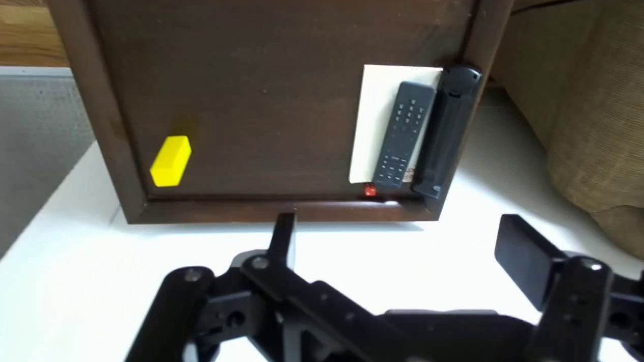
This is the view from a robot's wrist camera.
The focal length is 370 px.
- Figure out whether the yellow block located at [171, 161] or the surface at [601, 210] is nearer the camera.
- the yellow block located at [171, 161]
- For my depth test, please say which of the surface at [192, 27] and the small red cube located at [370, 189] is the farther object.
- the small red cube located at [370, 189]
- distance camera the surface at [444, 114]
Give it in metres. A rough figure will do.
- 0.49 m
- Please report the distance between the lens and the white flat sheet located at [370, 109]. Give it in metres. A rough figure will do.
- 0.52 m
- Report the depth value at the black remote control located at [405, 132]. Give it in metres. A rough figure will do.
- 0.51 m
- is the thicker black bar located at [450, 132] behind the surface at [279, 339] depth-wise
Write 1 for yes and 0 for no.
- 1
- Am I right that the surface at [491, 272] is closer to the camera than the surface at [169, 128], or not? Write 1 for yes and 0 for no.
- 0
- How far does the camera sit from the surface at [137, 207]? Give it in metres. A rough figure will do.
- 0.58 m
